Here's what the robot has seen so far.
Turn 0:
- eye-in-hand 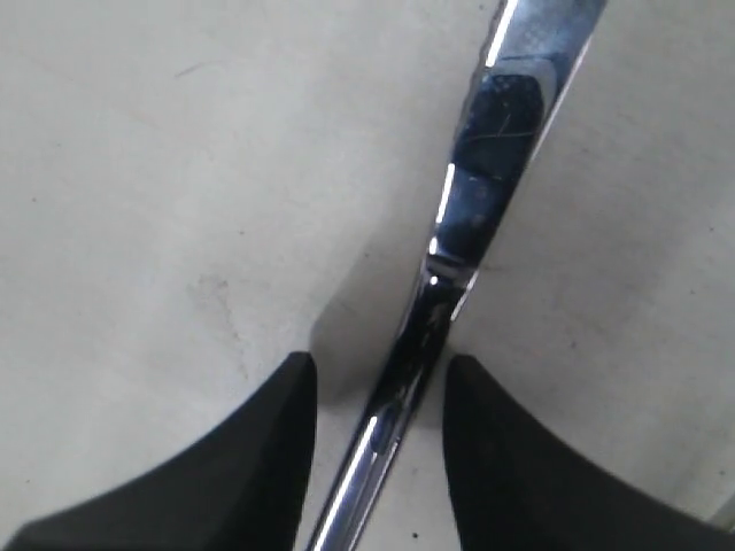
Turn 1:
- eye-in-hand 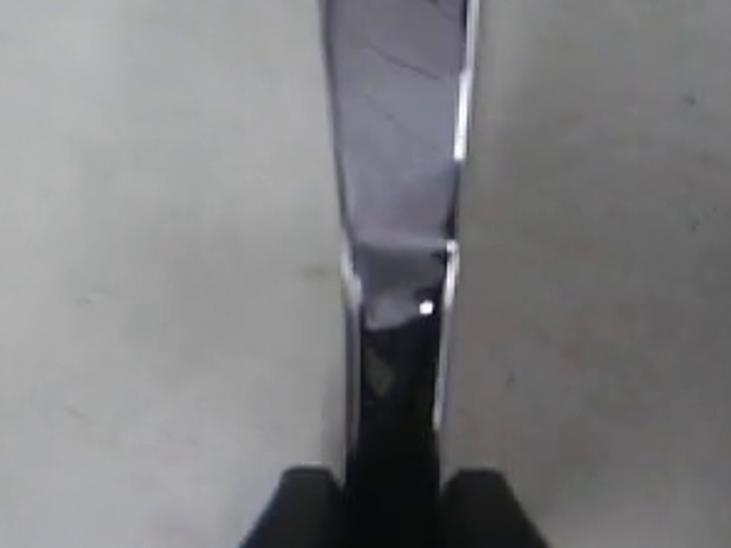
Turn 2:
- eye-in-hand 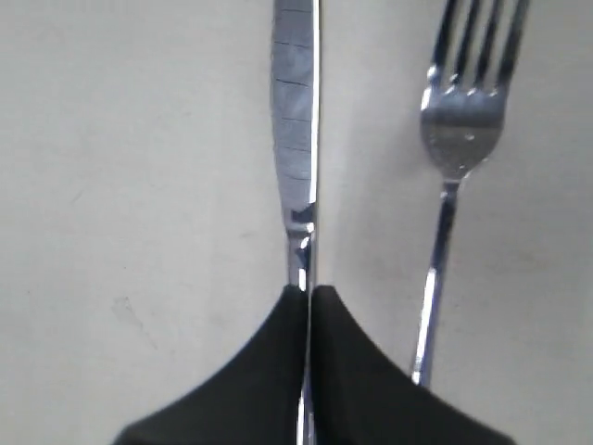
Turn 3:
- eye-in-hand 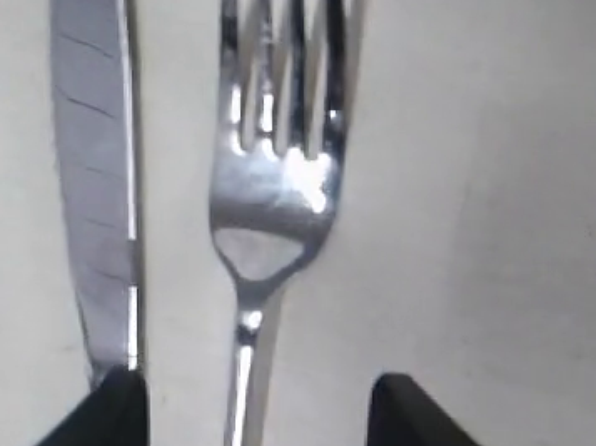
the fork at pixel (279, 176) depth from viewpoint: 0.158 m.
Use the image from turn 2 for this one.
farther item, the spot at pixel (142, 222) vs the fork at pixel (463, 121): The spot at pixel (142, 222).
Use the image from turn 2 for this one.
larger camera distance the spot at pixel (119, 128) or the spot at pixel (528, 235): The spot at pixel (119, 128).
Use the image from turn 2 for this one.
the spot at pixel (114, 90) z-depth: 0.180 m.
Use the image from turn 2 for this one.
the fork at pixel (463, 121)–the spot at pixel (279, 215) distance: 0.071 m.
